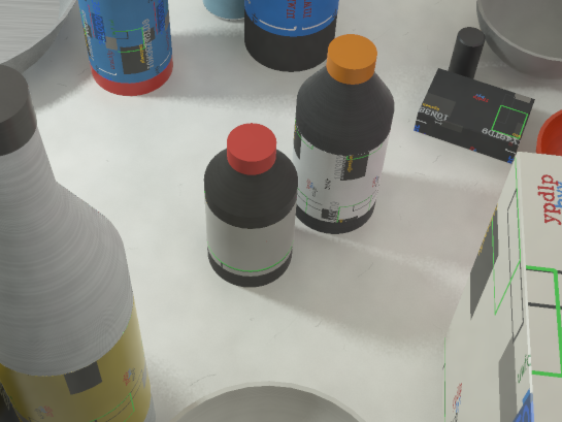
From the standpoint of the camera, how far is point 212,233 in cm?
59.9

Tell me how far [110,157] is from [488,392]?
0.36 meters

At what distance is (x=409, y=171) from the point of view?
695 millimetres

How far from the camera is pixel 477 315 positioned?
500 millimetres

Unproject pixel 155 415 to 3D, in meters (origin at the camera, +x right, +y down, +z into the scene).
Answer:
(-0.078, 0.127, 0.572)

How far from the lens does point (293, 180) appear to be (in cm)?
57.5

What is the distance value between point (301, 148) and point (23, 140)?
0.29 meters

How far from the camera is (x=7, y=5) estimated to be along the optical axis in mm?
778

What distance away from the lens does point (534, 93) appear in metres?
0.75

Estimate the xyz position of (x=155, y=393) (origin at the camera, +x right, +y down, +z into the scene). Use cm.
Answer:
(-8.0, 11.6, 58.4)

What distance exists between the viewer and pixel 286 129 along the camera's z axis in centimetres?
71.4

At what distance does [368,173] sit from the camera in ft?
2.00
